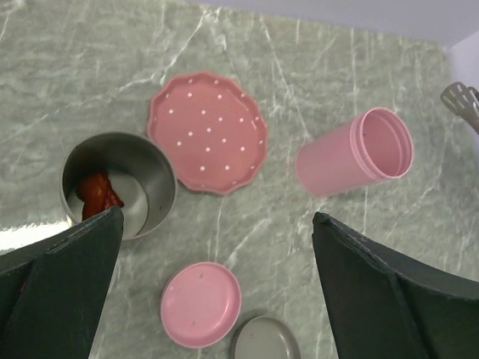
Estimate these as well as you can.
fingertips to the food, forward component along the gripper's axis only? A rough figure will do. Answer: 162 mm
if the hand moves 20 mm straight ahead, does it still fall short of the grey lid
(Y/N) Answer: Y
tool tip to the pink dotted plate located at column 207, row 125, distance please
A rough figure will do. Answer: 390 mm
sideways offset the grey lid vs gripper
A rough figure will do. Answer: right 59 mm
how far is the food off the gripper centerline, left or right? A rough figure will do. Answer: left 160 mm
